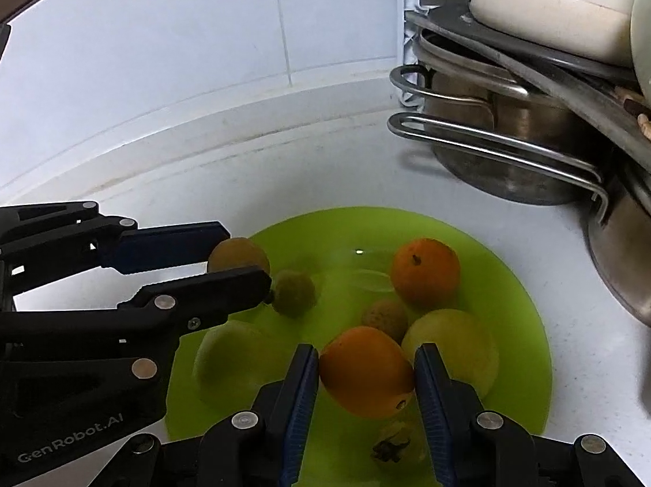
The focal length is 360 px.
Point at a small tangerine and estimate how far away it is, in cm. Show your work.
Pixel: (425, 272)
Edge pixels: (392, 284), (460, 265)
Span in pixels = sqrt((460 - 392)^2 + (284 - 265)^2) = 71 px
Actual span: about 4.0 cm
Depth = focal length * actual span / span in pixels = 360 * 4.0 / 71 = 20.3 cm
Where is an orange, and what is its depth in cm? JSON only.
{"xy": [367, 372], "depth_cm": 11.2}
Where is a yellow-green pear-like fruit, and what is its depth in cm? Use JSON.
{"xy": [451, 343], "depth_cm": 15.2}
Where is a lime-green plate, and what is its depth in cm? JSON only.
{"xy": [523, 317], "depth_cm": 19.0}
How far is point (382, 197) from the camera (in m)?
0.292
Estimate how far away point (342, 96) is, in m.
0.366
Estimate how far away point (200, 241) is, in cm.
14.3
